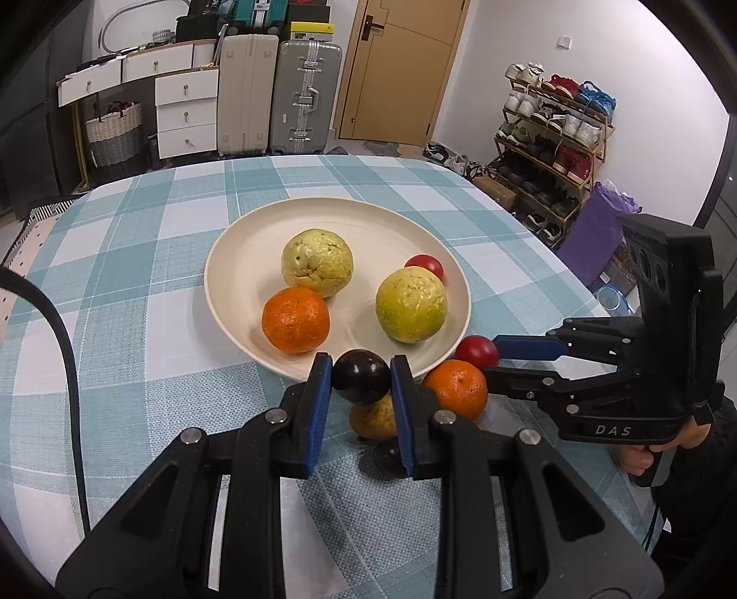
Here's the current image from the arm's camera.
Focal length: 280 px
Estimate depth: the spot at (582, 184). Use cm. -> Around 107.2 centimetres.
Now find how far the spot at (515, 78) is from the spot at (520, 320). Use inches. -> Roughly 70.2 inches.
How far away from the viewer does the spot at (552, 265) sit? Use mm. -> Roughly 334 millimetres from the viewpoint.
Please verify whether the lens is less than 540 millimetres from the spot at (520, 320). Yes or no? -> yes
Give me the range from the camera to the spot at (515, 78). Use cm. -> The depth is 116.8 centimetres.
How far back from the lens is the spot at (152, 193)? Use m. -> Maybe 0.281 metres.
